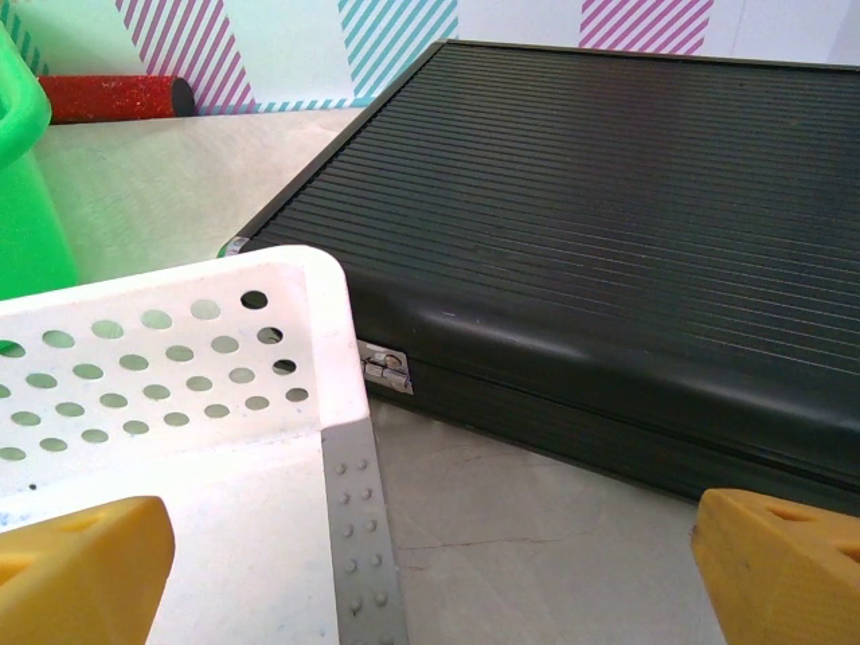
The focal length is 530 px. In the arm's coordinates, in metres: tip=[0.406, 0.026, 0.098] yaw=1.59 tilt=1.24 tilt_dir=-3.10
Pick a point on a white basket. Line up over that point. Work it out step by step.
White basket: pixel (190, 386)
Where the gripper would land: (441, 570)
Error right in the picture ≈ -0.087 m
Error up in the picture ≈ 0.073 m
Picture right, in the arm's axes = (cos(yaw), sin(yaw)) = (cos(1.59), sin(1.59)) = (-0.019, 1.000)
Picture up, in the arm's axes = (-sin(yaw), cos(yaw)) = (-1.000, -0.019)
Move = error right × picture right + error up × picture up = -0.087 × (-0.019, 1.000) + 0.073 × (-1.000, -0.019) = (-0.071, -0.088) m
Target = tip + move = (0.406, 0.026) + (-0.071, -0.088) = (0.335, -0.062) m
Length of the move = √((-0.071)² + (-0.088)²) = 0.113 m
Lined up already (within 0.02 m)? 0.113 ≥ 0.02, so no
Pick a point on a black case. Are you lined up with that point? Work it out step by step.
Black case: pixel (601, 245)
Where the gripper would land: (441, 570)
Error right in the picture ≈ 0.054 m
Error up in the picture ≈ 0.097 m
Picture right, in the arm's axes = (cos(yaw), sin(yaw)) = (cos(1.59), sin(1.59)) = (-0.019, 1.000)
Picture up, in the arm's axes = (-sin(yaw), cos(yaw)) = (-1.000, -0.019)
Move = error right × picture right + error up × picture up = 0.054 × (-0.019, 1.000) + 0.097 × (-1.000, -0.019) = (-0.098, 0.052) m
Target = tip + move = (0.406, 0.026) + (-0.098, 0.052) = (0.308, 0.078) m
Length of the move = √((-0.098)² + 0.052²) = 0.111 m
Lined up (within 0.02 m)? 0.111 ≥ 0.02, so no
